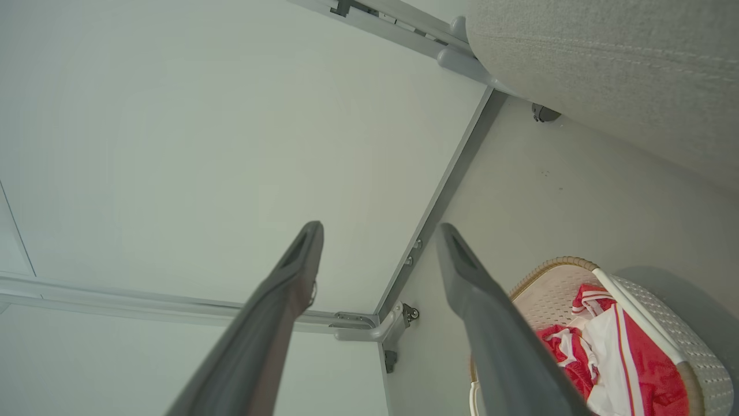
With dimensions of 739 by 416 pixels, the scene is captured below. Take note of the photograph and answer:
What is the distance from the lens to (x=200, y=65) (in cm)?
62.4

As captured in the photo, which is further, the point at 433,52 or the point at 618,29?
the point at 433,52

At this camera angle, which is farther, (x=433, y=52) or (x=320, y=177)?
(x=320, y=177)

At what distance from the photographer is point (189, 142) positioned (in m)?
0.706

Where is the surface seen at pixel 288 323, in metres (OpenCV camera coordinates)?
(-0.023, 0.033, 0.080)

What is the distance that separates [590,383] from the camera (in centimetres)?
38.7

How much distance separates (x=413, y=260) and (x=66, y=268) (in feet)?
3.706

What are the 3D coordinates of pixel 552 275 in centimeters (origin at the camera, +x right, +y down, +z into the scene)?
(26.4, 10.0, 40.5)

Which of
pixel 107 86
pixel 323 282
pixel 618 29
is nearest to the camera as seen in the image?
pixel 618 29

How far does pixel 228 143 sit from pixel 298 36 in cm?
31.1

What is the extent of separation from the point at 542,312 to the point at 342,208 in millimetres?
576

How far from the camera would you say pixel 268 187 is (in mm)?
800

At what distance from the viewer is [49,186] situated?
0.700 m

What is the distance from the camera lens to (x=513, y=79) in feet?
1.132

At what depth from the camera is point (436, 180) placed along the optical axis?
33.88 inches

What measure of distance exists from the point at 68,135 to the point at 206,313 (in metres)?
0.636

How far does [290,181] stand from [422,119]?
399mm

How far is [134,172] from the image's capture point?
2.371ft

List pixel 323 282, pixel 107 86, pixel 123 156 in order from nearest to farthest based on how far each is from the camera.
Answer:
pixel 107 86 → pixel 123 156 → pixel 323 282

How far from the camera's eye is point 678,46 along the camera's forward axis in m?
0.145

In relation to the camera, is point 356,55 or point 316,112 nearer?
point 356,55

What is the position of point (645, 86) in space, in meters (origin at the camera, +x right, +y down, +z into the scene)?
(0.178, -0.077, 0.175)

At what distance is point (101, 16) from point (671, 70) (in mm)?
879
